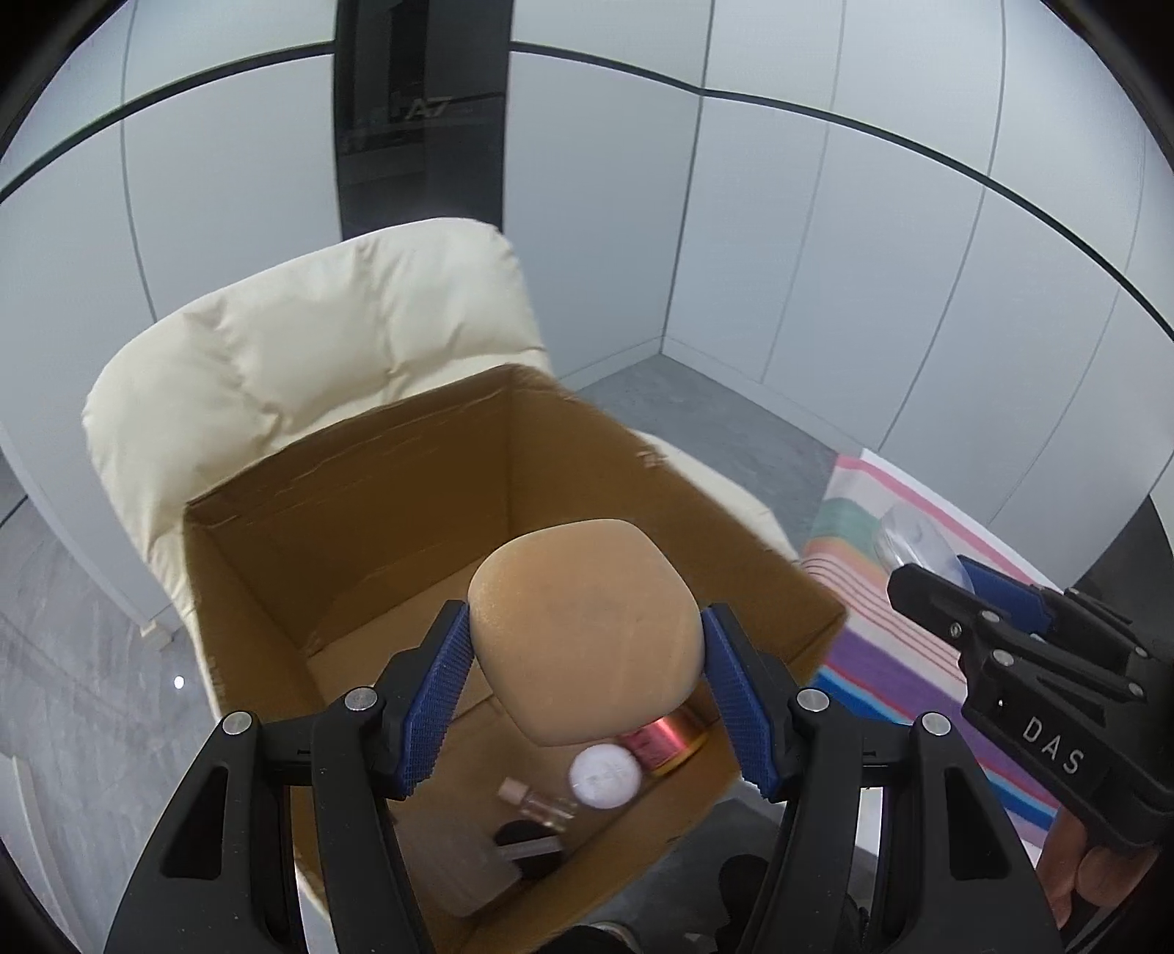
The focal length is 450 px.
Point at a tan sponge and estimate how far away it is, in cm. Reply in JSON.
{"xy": [582, 631], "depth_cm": 10.6}
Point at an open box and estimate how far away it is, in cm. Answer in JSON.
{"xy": [352, 506], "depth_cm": 32.0}
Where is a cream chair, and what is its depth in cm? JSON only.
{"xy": [293, 344], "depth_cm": 35.9}
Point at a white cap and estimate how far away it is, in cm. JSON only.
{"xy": [605, 777], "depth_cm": 30.3}
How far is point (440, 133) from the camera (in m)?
0.633
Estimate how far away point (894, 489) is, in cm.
55.1
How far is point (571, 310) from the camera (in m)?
1.224
